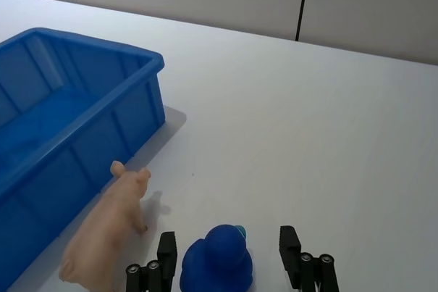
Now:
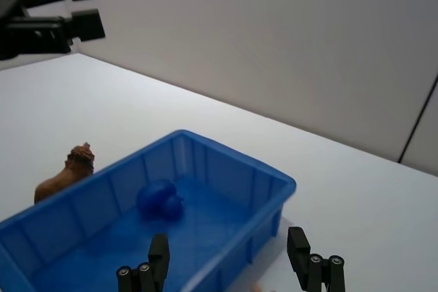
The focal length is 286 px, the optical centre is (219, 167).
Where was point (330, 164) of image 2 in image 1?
[225, 52]
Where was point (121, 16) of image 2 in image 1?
out of view
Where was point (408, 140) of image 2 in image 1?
[300, 12]
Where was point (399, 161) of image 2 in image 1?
[296, 39]
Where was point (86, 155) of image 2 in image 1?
out of view
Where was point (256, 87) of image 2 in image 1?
out of view
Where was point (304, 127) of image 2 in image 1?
[200, 22]
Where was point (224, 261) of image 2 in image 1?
[69, 141]
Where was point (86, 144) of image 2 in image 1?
out of view
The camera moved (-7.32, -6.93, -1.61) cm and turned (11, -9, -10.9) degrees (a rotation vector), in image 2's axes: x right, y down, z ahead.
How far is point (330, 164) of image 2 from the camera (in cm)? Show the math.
In image 1: (225, 52)
Lens distortion: small
With the camera's turn undone = (225, 52) rotated by (-11, 9, 10.9) degrees = (285, 117)
Shift in y = 117 - 164 = -47 px
Pixels from centre = 117 - 167 = -50 px
Depth = (focal length * move down - pixels from centre * move ahead) / shift = (286 * (-6.93) - (-50) * (-1.61)) / (-47) = (-1981.98 - 80.5) / (-47) = -2062.48 / (-47) = 43.9 cm
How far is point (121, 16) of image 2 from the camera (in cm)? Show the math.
In image 1: out of view, so can't triangulate
Depth: about 70.6 cm
